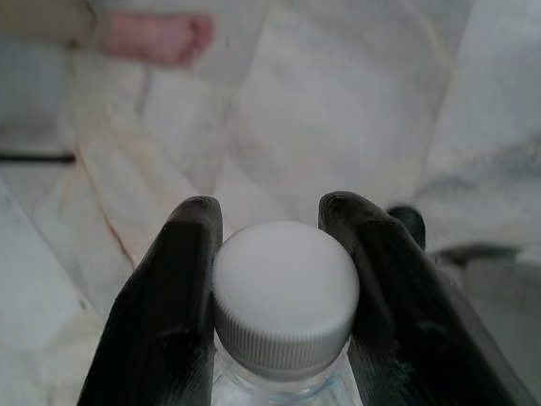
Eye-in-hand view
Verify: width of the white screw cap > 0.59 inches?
Yes
